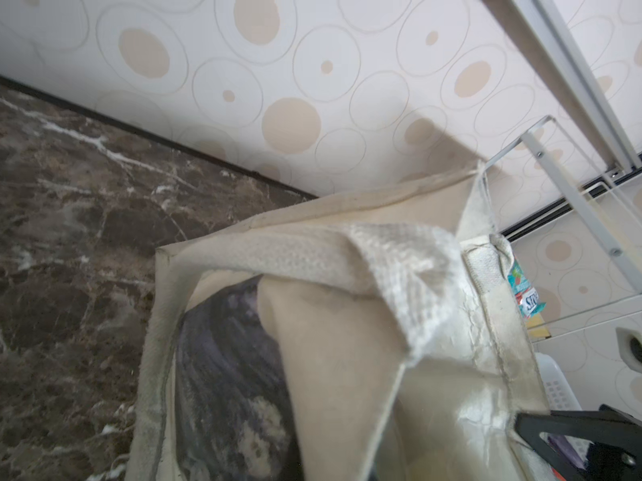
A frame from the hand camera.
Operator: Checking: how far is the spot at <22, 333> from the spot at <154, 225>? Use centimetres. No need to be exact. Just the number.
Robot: 16
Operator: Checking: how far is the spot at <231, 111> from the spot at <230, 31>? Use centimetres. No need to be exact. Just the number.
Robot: 11
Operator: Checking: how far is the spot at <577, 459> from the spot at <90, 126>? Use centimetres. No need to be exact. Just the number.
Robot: 64
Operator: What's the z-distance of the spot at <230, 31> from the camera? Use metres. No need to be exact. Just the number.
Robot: 0.36
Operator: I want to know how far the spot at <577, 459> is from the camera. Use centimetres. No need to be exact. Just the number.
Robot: 23
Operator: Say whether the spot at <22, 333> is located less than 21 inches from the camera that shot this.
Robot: yes
